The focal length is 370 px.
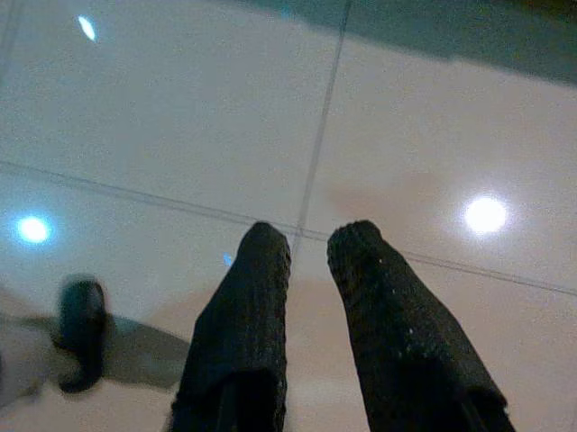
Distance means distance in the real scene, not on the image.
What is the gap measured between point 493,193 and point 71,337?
2.540 feet

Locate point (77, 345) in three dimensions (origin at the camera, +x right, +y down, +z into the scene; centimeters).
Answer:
(-33.0, 21.5, 57.2)

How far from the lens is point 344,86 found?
0.670m

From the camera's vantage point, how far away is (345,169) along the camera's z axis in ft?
2.154

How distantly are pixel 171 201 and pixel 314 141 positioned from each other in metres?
0.274

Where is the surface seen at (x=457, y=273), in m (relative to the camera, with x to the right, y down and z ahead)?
(0.312, 0.117, 0.661)

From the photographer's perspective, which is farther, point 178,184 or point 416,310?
point 178,184

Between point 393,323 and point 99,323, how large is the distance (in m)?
0.640

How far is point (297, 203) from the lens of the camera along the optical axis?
25.46 inches

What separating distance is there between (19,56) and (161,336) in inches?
21.91

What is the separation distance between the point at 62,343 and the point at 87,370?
0.060 m

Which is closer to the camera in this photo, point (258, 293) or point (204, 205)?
point (258, 293)

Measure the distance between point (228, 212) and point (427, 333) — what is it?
0.592 metres

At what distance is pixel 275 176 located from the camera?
2.134 feet

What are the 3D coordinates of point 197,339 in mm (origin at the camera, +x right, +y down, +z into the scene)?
(-16, 24, 65)

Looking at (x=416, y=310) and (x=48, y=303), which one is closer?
(x=416, y=310)

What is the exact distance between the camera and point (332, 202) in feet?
2.132

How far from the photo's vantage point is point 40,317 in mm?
603

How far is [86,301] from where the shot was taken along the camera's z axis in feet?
1.930

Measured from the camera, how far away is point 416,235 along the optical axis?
25.86 inches

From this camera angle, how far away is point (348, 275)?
86 millimetres
